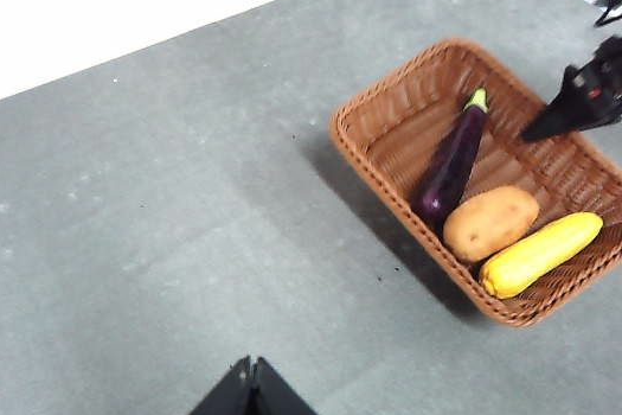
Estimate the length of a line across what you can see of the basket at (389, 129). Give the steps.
Actual span ≈ 30.0 cm
Edges: (397, 70), (589, 283)
Apparent span = √((589 - 397)² + (283 - 70)²) = 287 px
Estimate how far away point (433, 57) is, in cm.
62.6
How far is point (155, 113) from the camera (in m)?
0.76
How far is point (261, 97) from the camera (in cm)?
77.4
